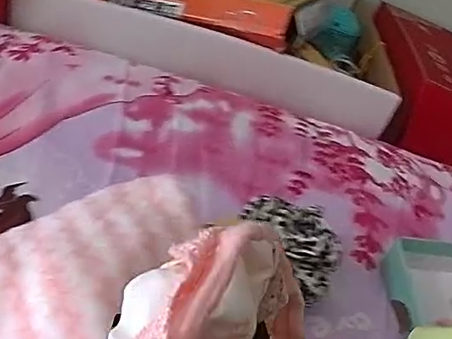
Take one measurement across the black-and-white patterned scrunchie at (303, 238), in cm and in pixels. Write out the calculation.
Real size ≈ 6.5 cm
Opposite edges: (268, 195), (330, 278)
Size in the image = √((330 - 268)² + (278 - 195)²) = 104 px
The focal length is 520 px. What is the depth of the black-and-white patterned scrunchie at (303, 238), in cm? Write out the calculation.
Depth = focal length × real size / size in the image = 520 × 6.5 / 104 = 32.5 cm
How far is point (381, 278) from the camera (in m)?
0.355
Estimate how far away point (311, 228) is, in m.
0.310
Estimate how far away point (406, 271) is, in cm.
32.5
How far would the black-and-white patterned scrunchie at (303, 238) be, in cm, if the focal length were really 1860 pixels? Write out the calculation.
Depth = focal length × real size / size in the image = 1860 × 6.5 / 104 = 116.2 cm
